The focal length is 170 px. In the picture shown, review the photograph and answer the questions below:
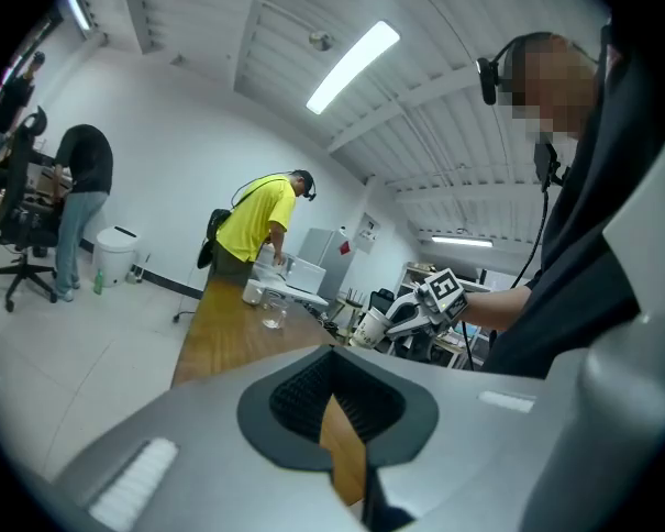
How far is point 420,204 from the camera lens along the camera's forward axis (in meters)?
2.973

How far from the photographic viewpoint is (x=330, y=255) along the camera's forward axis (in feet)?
6.607

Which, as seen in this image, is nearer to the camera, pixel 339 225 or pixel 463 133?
pixel 463 133

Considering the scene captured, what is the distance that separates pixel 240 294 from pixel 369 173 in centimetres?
294.1

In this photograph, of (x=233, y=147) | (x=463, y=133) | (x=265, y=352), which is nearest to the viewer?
(x=265, y=352)

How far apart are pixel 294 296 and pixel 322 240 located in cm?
99.2

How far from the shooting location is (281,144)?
1.939 m

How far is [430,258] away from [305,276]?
4.154 m

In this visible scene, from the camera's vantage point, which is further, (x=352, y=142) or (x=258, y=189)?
(x=352, y=142)

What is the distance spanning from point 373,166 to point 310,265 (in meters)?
2.215

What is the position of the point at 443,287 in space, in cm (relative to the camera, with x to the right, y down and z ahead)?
(22.8, 4.5, 30.6)

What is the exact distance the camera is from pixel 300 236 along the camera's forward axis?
7.734 ft

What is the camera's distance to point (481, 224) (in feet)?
8.071

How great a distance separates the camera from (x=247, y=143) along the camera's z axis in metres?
1.706

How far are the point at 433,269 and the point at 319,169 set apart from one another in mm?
3117

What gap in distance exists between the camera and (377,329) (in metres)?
0.354

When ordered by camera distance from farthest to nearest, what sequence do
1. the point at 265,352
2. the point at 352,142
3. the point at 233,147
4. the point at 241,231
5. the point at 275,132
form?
the point at 352,142 > the point at 275,132 > the point at 233,147 > the point at 241,231 > the point at 265,352

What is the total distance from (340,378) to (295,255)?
7.702ft

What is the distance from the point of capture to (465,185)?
1.874 metres

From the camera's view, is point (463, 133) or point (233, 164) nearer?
point (463, 133)

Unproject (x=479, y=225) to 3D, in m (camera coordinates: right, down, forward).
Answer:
(2.821, -0.752, 2.530)

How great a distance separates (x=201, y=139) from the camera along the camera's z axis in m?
1.392

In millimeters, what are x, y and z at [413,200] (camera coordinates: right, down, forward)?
(1446, -1156, 2664)
